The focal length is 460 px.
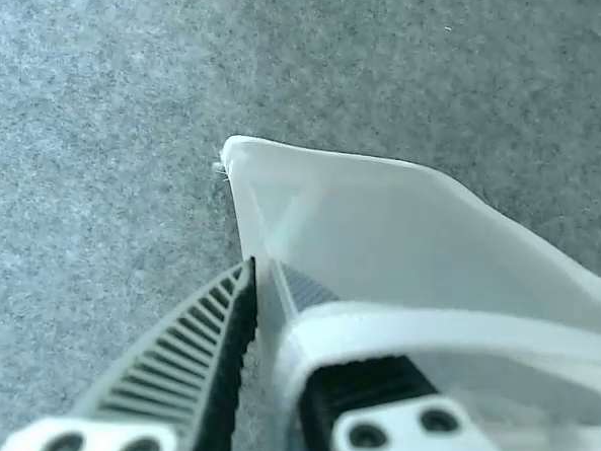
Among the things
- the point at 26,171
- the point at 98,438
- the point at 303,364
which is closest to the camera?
the point at 98,438

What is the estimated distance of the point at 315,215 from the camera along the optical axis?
246 mm

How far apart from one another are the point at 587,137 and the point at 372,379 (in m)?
0.277

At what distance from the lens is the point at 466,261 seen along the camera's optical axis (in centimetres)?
24.9

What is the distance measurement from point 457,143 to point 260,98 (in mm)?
123

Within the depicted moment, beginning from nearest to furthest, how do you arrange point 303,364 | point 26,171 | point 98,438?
1. point 98,438
2. point 303,364
3. point 26,171

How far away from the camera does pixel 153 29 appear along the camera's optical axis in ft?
0.881

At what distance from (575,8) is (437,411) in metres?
0.326

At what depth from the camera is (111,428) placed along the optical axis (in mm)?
74

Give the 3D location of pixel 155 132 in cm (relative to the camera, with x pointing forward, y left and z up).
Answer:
(26.3, 8.3, 5.3)

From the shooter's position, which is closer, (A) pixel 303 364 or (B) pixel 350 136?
(A) pixel 303 364

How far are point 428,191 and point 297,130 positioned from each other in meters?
0.085

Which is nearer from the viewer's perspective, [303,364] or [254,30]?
[303,364]

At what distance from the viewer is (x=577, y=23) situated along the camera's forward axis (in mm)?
299

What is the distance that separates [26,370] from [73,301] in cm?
4.3

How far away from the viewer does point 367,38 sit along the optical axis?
0.927ft

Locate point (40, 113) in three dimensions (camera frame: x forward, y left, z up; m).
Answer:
(0.258, 0.146, 0.063)

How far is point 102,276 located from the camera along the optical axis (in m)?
0.254

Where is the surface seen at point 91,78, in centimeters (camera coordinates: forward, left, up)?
(26.2, 11.9, 8.4)

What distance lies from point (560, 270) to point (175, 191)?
22.9cm

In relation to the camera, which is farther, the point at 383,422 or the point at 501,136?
the point at 501,136

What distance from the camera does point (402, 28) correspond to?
0.286 m

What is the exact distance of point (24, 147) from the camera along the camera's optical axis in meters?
0.256
